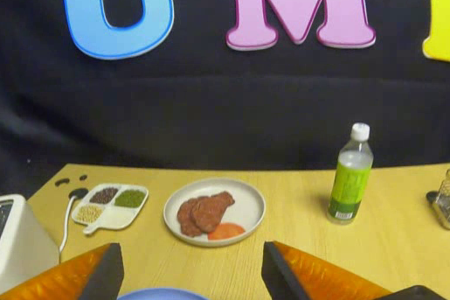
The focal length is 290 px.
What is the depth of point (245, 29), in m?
0.579
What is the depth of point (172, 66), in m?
0.651
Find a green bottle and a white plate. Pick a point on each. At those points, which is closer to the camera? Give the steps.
Green bottle: at (356, 156), depth: about 41.2 cm
White plate: at (246, 211), depth: about 54.5 cm
Compare the depths: 41.2 < 54.5
Answer: green bottle
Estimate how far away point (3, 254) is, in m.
0.267
